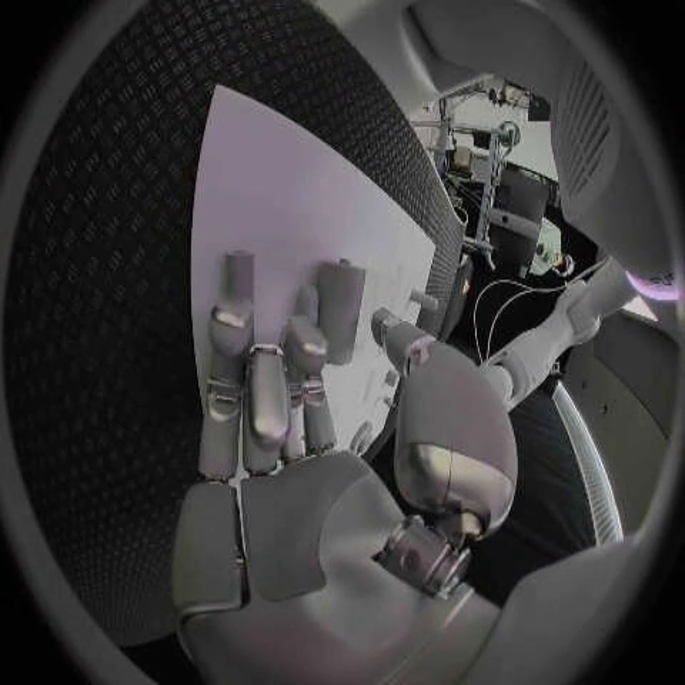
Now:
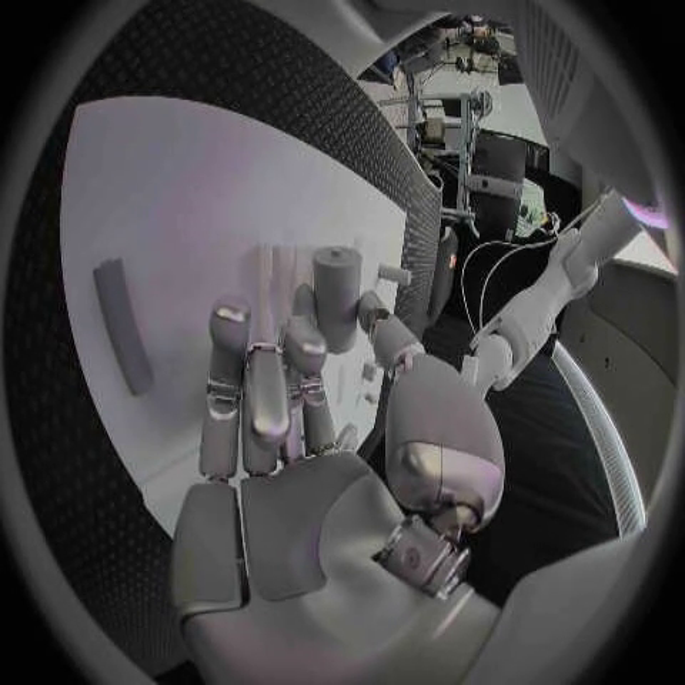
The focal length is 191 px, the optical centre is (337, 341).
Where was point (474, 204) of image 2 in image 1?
[493, 237]
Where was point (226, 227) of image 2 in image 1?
[318, 242]
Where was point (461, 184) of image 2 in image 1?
[482, 215]
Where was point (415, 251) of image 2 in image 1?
[436, 278]
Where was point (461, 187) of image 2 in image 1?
[482, 218]
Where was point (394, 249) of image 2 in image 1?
[421, 276]
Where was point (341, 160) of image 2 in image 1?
[395, 199]
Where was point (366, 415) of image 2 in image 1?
[377, 417]
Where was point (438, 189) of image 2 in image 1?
[463, 223]
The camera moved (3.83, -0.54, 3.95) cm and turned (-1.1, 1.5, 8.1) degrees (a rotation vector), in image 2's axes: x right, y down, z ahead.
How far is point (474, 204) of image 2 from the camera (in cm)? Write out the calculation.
Match in image 1: (493, 237)
Lens distortion: too large to triangulate
Estimated depth ≈ 89.1 cm
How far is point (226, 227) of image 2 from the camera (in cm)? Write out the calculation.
Match in image 1: (318, 242)
Lens distortion: too large to triangulate
Estimated depth ≈ 9.1 cm
